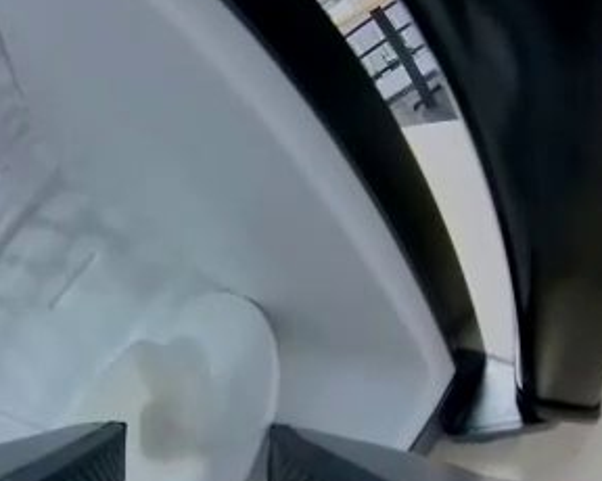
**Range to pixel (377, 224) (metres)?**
Approximately 0.070m

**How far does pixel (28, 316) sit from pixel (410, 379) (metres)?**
Approximately 0.247m

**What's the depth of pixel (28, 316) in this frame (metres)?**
Approximately 0.172m

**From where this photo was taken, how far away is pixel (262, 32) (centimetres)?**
Approximately 5.0cm

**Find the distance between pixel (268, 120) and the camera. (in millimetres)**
Approximately 54mm

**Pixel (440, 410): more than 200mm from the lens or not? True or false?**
False

